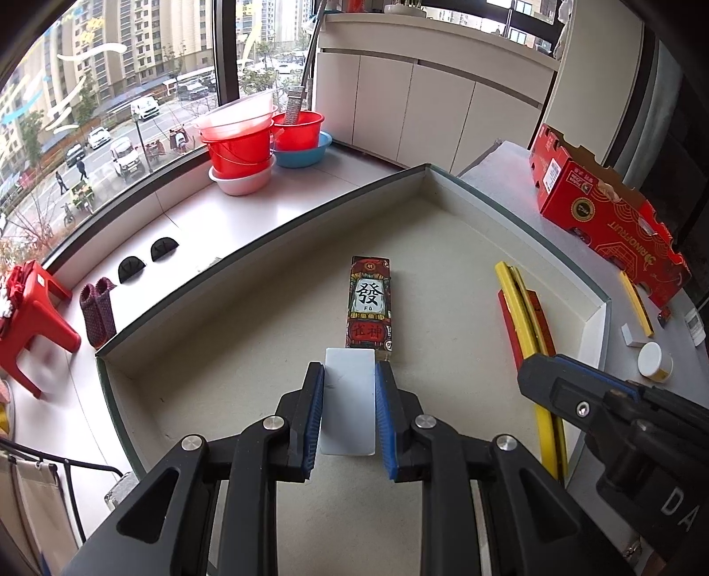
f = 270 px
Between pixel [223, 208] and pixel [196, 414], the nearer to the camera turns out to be pixel [196, 414].
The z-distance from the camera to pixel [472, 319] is 16 centimetres.
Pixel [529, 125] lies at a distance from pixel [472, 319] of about 108 centimetres.
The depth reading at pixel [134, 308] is 54 centimetres.
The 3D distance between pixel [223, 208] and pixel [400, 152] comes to 89 centimetres.
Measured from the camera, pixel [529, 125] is 71 centimetres away.
